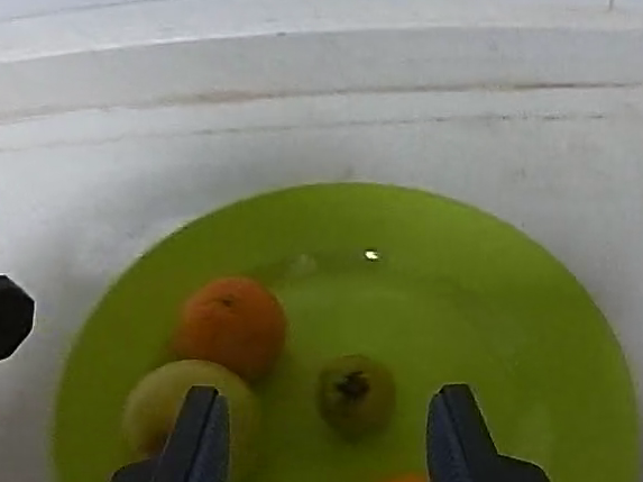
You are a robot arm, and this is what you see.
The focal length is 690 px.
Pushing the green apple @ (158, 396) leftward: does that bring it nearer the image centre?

no

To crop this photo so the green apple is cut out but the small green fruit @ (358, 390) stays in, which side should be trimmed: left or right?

left

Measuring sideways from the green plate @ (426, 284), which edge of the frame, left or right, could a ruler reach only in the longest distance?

left

